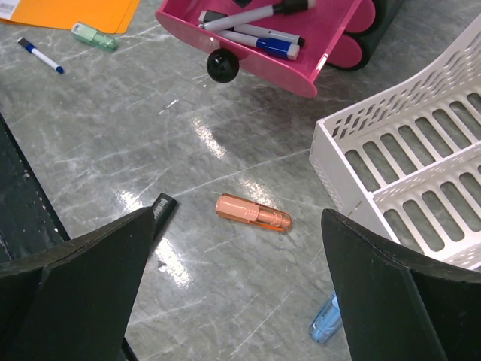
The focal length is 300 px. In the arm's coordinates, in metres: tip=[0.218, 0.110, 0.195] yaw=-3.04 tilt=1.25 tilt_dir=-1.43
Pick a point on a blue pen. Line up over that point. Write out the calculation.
Blue pen: at (328, 321)
Spot straight below the gripper: (263, 258)
Offset right in the picture ~ 0.062 m
Offset up in the picture ~ -0.061 m
Picture right, in the arm's axes = (cos(yaw), sin(yaw)) = (cos(-3.04), sin(-3.04)) = (-0.995, -0.101)
Picture up, in the arm's axes = (-sin(yaw), cos(yaw)) = (0.101, -0.995)
Move = offset right * picture right + offset up * picture up = 0.062 * (-0.995, -0.101) + (-0.061) * (0.101, -0.995) = (-0.068, 0.054) m
Goal = tip + move = (0.218, 0.110) + (-0.068, 0.054) = (0.150, 0.164) m
Distance to move = sqrt((-0.068)**2 + 0.054**2) = 0.087 m
Lined up before the move (within 0.02 m)? 0.087 >= 0.02, so no
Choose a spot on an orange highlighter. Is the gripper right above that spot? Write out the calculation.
Orange highlighter: at (236, 208)
Spot straight below the gripper: (263, 258)
Offset right in the picture ~ -0.029 m
Offset up in the picture ~ 0.053 m
Picture right, in the arm's axes = (cos(yaw), sin(yaw)) = (cos(-3.04), sin(-3.04)) = (-0.995, -0.101)
Picture up, in the arm's axes = (-sin(yaw), cos(yaw)) = (0.101, -0.995)
Move = offset right * picture right + offset up * picture up = -0.029 * (-0.995, -0.101) + 0.053 * (0.101, -0.995) = (0.034, -0.050) m
Goal = tip + move = (0.218, 0.110) + (0.034, -0.050) = (0.252, 0.060) m
Distance to move = sqrt(0.034**2 + (-0.050)**2) = 0.060 m
Lined up (within 0.02 m)? 0.060 >= 0.02, so no
